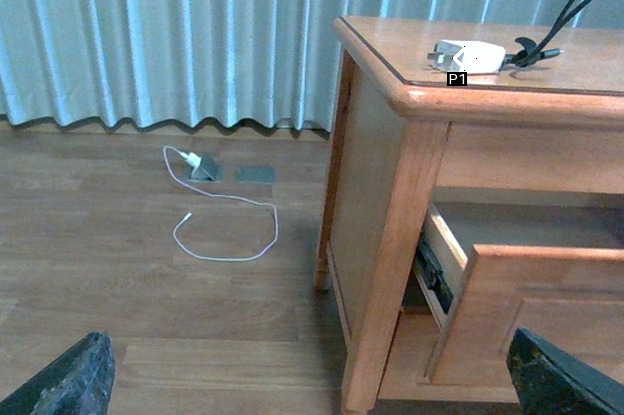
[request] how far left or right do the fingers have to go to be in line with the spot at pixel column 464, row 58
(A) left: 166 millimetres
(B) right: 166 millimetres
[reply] (B) right: 166 millimetres
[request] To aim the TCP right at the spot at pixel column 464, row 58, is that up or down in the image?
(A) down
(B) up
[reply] (B) up
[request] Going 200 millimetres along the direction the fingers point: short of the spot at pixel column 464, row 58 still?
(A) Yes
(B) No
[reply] (A) Yes
